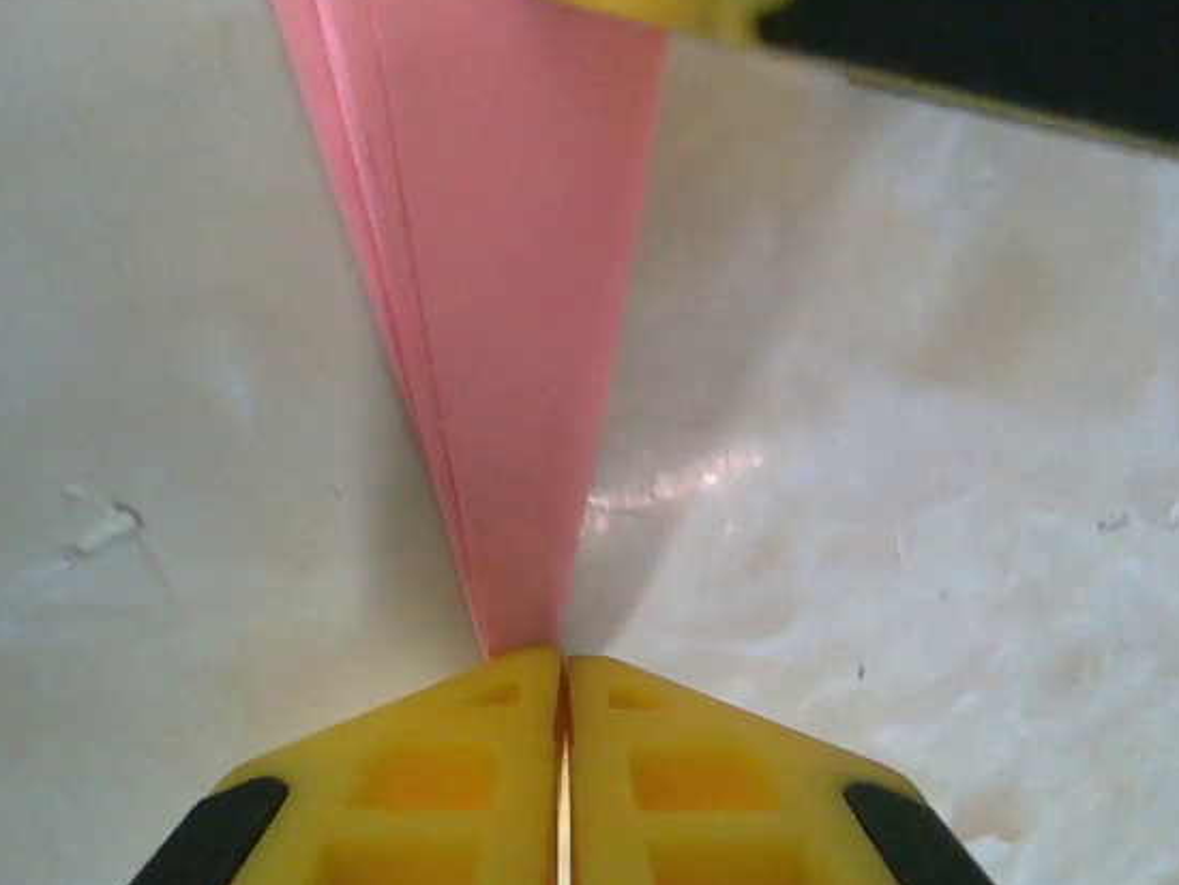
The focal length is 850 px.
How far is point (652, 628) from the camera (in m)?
0.099
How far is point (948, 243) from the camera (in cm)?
10.5
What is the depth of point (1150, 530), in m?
0.132
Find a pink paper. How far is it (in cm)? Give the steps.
Position in the image: (481, 112)
Edge pixels: (364, 263), (643, 172)
Span in the image = sqrt((643 - 364)**2 + (263 - 172)**2) = 293 px
Physical span ~ 3.0 cm
Distance = focal length * physical span / span in the image = 850 * 3.0 / 293 = 8.7 cm
